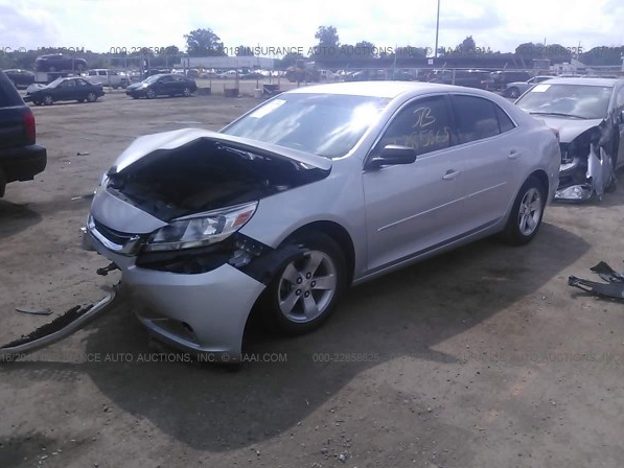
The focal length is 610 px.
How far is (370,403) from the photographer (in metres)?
3.45

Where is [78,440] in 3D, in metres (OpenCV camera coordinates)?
(-1.18, 1.05, 3.08)

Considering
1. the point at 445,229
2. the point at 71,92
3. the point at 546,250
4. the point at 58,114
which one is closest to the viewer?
the point at 445,229

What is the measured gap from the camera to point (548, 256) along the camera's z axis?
6085mm

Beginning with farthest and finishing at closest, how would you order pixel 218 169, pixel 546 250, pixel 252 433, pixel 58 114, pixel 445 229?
pixel 58 114 → pixel 546 250 → pixel 445 229 → pixel 218 169 → pixel 252 433

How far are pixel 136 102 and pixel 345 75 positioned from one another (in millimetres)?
11390

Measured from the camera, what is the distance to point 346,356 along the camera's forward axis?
13.0 ft

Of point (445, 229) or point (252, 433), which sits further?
point (445, 229)

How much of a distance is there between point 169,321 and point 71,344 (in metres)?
0.86

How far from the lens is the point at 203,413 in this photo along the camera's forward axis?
10.9 feet

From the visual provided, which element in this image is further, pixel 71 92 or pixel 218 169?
pixel 71 92

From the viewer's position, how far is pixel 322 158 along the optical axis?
4.32 metres

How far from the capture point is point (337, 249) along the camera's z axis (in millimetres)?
4170

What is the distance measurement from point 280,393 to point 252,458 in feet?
1.95

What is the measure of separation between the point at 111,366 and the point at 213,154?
59.5 inches

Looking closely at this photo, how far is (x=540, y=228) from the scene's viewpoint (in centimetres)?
713

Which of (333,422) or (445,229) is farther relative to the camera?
(445,229)

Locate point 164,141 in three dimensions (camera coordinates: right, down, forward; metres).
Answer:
(-1.03, -0.65, 4.25)

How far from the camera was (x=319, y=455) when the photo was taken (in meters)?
3.00

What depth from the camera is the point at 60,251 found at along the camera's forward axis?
594 centimetres

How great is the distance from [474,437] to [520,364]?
940mm

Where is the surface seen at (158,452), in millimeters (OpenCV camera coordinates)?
(-757, 1078, 2996)

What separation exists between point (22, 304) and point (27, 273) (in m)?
0.73
